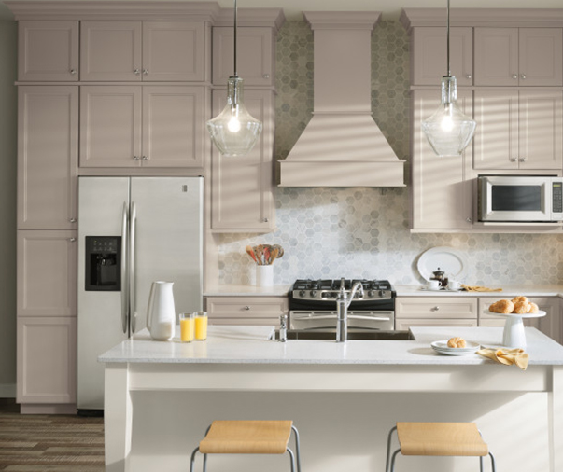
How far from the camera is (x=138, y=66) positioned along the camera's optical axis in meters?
5.07

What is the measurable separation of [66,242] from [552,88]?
3.52 metres

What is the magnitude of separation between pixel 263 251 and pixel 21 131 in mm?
1874

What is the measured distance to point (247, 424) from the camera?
284cm

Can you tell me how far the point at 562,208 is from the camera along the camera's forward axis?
504 centimetres

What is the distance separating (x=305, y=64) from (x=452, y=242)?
174 centimetres

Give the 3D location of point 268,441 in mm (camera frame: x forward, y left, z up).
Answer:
(2656, 47, -739)

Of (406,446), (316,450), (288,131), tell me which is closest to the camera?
(406,446)

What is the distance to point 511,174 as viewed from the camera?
5156 millimetres

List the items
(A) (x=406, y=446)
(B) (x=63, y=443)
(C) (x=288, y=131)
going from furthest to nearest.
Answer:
(C) (x=288, y=131) > (B) (x=63, y=443) > (A) (x=406, y=446)

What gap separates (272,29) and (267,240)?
1549 mm

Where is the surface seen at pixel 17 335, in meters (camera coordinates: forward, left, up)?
(5.12, 1.82, -0.68)

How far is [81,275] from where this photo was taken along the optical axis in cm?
499

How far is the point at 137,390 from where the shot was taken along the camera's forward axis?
298 cm

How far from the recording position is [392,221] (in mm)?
5561

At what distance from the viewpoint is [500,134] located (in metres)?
5.15

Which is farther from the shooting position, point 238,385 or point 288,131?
point 288,131

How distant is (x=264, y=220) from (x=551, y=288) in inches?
82.6

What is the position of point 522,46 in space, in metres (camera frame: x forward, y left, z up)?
(5.13, -1.68, 1.33)

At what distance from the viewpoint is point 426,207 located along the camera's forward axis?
517cm

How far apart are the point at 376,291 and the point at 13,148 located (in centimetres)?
289

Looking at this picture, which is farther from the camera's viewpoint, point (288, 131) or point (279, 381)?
point (288, 131)

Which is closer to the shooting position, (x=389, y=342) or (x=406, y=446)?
(x=406, y=446)
